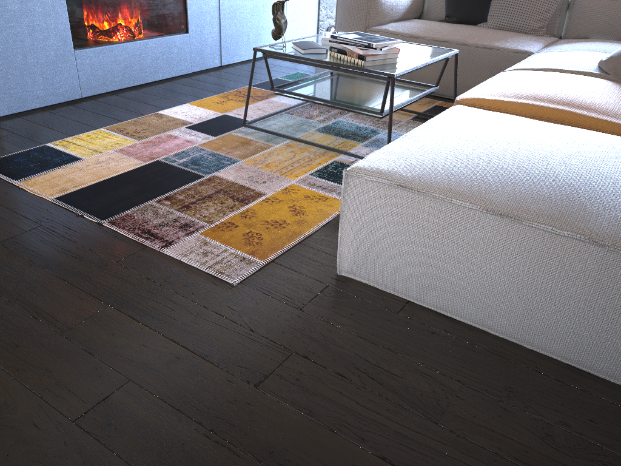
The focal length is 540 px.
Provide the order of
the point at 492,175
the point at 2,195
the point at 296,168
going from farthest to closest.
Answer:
1. the point at 296,168
2. the point at 2,195
3. the point at 492,175

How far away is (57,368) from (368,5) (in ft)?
10.2

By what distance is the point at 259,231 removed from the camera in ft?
6.05

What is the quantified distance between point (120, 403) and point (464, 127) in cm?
129

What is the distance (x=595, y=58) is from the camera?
268 centimetres

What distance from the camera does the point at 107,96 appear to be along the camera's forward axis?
3.19 meters

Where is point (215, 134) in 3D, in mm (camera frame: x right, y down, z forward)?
(-473, -508, 2678)

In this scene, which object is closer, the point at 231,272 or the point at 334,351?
the point at 334,351

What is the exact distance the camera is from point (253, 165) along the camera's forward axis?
235cm

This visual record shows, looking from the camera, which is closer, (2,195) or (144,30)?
(2,195)

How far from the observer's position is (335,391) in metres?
1.23

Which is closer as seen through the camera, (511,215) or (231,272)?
(511,215)

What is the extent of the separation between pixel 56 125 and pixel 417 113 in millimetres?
1938

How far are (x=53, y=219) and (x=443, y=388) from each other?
141 cm

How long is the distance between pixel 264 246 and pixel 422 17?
3083mm

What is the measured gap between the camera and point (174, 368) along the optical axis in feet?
4.18

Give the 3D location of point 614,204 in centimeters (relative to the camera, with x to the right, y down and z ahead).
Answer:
(72, -8, 128)

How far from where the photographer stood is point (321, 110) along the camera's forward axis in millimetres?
3127

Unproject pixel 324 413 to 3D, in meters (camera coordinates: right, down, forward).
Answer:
(0.03, 0.39, 1.17)

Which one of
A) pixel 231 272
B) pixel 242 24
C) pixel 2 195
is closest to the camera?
pixel 231 272

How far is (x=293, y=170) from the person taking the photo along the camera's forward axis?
2.33m

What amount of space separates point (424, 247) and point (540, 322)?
1.10 ft

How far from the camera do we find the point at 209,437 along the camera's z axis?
3.62ft
